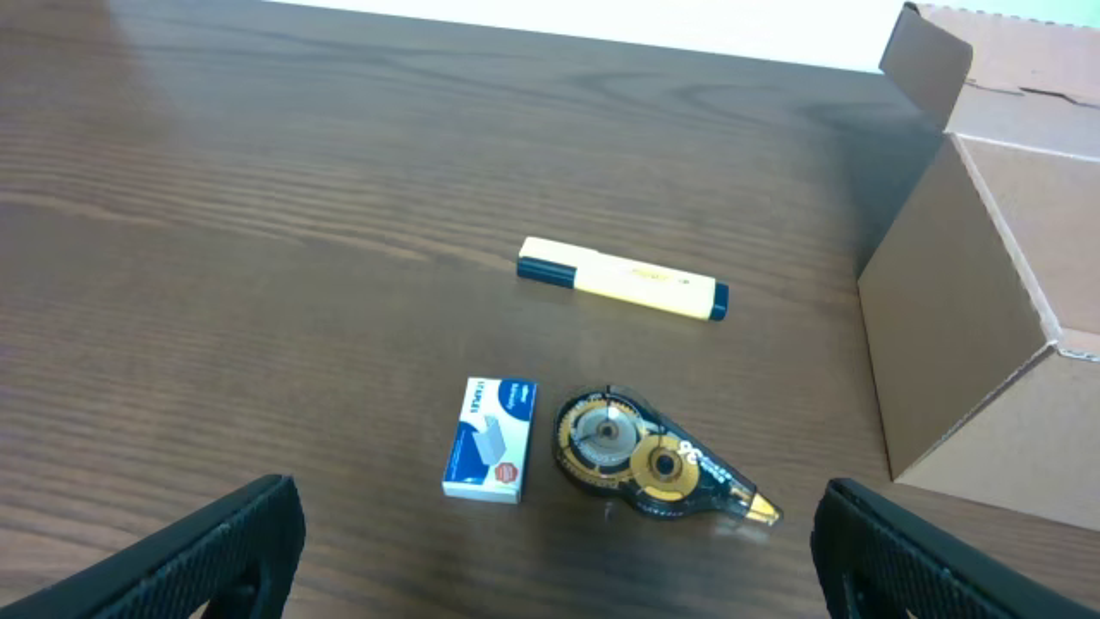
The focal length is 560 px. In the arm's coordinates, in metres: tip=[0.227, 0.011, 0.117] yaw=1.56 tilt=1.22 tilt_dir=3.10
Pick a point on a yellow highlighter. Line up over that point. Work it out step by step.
Yellow highlighter: at (556, 263)
Where the gripper would land: below the picture
Error right in the picture ≈ 0.011 m
Error up in the picture ≈ 0.190 m
Picture right, in the arm's axes = (cos(yaw), sin(yaw)) = (cos(1.56), sin(1.56)) = (0.011, 1.000)
Picture up, in the arm's axes = (-sin(yaw), cos(yaw)) = (-1.000, 0.011)
Move = error right × picture right + error up × picture up = 0.011 × (0.011, 1.000) + 0.190 × (-1.000, 0.011) = (-0.190, 0.013) m
Target = tip + move = (0.227, 0.011) + (-0.190, 0.013) = (0.037, 0.024) m
Distance to move = √((-0.190)² + 0.013²) = 0.190 m
Lined up to begin with (within 0.02 m)? 0.190 ≥ 0.02, so no
